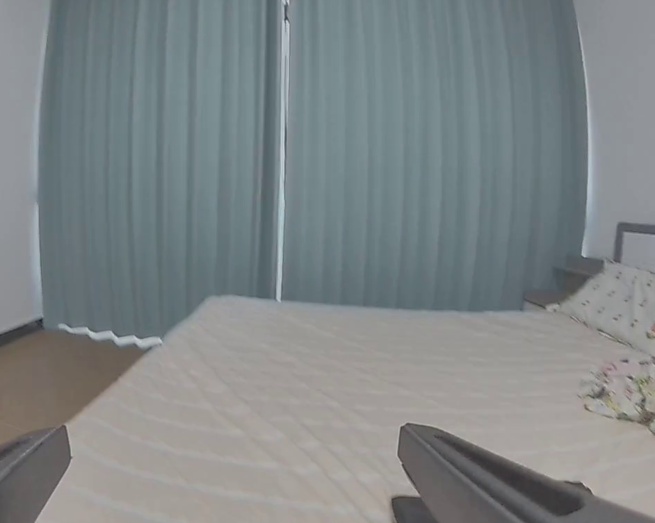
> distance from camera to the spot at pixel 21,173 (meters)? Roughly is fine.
1.60 meters.
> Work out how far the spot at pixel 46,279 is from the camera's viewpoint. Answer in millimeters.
1849 millimeters.
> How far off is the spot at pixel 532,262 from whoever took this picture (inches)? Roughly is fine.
81 inches.
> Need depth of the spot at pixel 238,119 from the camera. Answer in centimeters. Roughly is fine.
181 centimeters.
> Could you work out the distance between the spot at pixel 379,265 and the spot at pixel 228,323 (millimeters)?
986 millimeters.
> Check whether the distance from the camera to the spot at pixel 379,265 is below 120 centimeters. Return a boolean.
False
